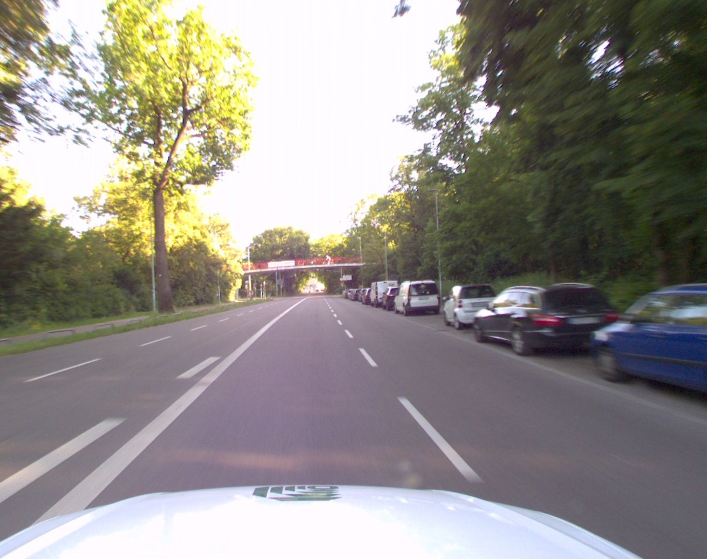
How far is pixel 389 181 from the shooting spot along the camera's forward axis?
51.7 m

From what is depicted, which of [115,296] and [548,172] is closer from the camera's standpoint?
[548,172]

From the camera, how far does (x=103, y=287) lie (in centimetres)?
3243

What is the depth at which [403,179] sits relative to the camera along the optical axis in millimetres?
51893

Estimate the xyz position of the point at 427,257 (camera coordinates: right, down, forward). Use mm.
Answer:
(6068, -1848, 47634)

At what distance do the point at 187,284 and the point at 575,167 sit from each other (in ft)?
136

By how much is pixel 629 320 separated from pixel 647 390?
1.00 meters

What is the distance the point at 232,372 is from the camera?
924 centimetres

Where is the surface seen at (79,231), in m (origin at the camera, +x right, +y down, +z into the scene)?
(-21.54, -3.63, 38.37)

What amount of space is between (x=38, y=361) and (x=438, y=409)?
31.2 feet

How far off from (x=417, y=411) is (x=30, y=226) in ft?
65.5

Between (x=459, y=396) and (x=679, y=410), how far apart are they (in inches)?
98.9

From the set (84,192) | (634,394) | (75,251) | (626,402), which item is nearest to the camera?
(626,402)

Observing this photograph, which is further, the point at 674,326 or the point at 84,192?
the point at 84,192

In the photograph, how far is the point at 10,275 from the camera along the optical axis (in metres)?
18.4

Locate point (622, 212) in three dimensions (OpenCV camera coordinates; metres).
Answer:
(8.28, -2.07, 17.77)

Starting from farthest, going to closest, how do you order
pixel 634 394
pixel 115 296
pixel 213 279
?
pixel 213 279 → pixel 115 296 → pixel 634 394

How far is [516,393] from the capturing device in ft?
25.3

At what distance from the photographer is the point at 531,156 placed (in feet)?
55.7

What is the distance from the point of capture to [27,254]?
59.9 feet

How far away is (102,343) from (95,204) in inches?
1454

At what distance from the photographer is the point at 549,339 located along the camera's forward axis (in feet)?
36.6

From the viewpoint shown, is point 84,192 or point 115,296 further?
point 84,192
